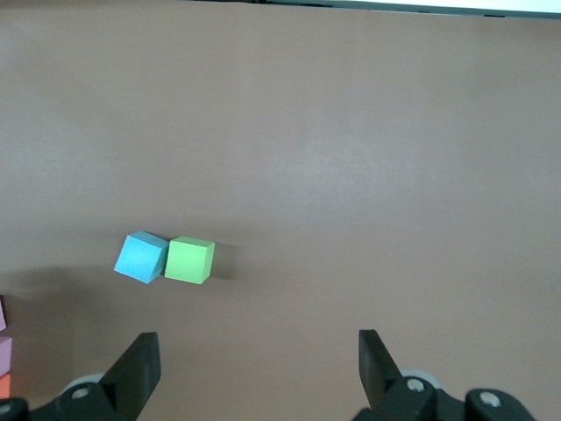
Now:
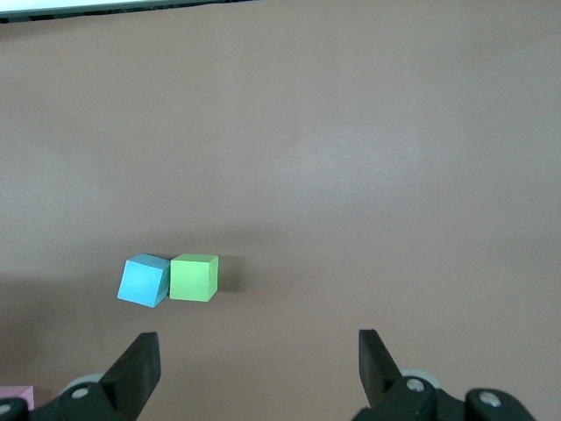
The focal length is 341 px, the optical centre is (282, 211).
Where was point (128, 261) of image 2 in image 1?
[128, 237]
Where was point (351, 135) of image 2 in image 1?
[356, 144]
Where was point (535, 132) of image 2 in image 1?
[524, 164]
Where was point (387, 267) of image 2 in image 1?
[372, 272]
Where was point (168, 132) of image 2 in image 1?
[182, 118]
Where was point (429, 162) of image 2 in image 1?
[424, 179]
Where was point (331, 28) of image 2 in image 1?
[350, 41]
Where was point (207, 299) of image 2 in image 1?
[200, 282]
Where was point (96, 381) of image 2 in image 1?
on the gripper
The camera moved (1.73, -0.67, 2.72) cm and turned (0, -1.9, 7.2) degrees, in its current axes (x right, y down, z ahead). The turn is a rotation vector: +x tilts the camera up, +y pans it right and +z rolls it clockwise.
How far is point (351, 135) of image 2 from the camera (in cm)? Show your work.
In image 1: (356, 144)
Lens distortion: small
With the camera's turn undone = (356, 144) rotated by (0, 1.9, -7.2) degrees = (359, 134)
Shift in x = 359 - 351 = 8 px, too small to triangulate
Estimated depth: about 56.0 cm
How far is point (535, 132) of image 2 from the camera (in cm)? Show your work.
In image 1: (524, 164)
Lens distortion: small
With the camera's turn undone = (524, 164) rotated by (0, 1.9, -7.2) degrees = (533, 131)
Shift in x = 533 - 535 = -2 px, too small to triangulate
Estimated depth: about 55.6 cm
